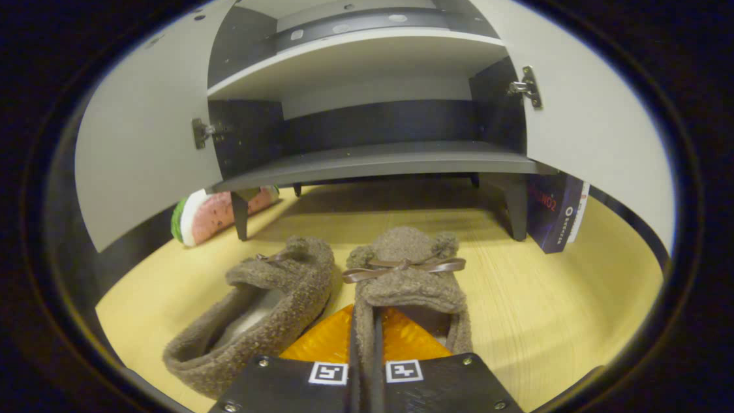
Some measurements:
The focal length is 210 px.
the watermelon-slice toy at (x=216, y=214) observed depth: 37.7 cm.
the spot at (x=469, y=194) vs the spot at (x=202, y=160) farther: The spot at (x=469, y=194).
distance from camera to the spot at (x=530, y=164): 18.3 cm.
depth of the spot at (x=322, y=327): 10.2 cm.
